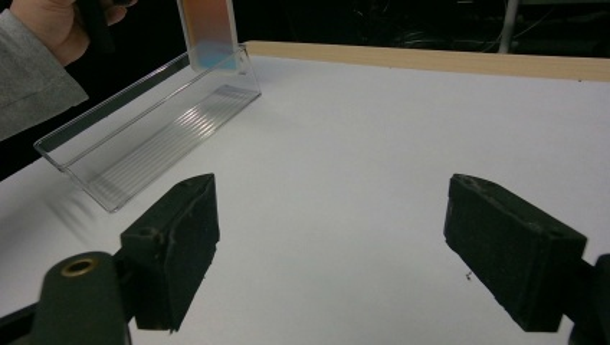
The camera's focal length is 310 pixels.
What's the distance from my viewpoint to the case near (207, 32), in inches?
16.0 in
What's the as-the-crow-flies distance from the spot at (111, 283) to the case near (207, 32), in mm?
415 mm
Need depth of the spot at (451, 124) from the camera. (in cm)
31.1 cm
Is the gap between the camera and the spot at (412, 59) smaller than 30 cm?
nope
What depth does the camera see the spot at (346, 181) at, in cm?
29.1 cm
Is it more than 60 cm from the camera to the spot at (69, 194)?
nope
